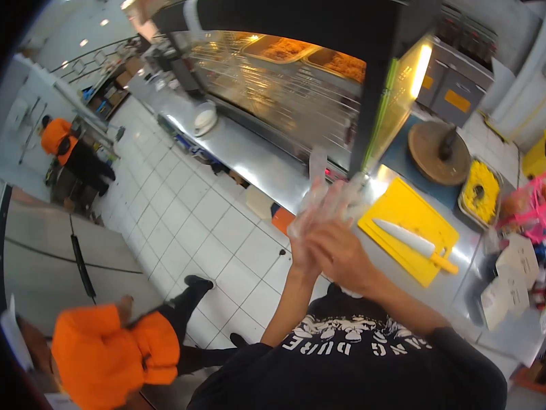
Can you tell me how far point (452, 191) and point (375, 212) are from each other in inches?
14.14

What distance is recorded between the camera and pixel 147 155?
221.9 cm

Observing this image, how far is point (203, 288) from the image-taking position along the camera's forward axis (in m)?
1.483

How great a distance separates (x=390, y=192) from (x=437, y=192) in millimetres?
203

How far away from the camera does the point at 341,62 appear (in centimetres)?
43.2

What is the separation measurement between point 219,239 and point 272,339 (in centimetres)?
144.6

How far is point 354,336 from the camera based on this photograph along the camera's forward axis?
27.8cm

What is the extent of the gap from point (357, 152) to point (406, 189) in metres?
0.357

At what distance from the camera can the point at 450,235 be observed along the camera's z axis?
1.791 feet

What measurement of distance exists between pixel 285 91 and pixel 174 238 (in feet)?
5.438

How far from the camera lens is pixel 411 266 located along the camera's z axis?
55.6cm

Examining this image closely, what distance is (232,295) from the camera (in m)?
1.497

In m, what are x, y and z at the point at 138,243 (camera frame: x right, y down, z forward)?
(-1.505, 0.420, 1.939)

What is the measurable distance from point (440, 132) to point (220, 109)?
100.0 centimetres

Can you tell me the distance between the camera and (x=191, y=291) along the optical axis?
1.417 metres

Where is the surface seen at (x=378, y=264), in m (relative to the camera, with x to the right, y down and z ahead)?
(0.334, 0.193, 0.589)

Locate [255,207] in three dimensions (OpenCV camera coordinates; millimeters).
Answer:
(-137, 15, 1618)

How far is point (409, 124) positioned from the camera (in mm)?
735
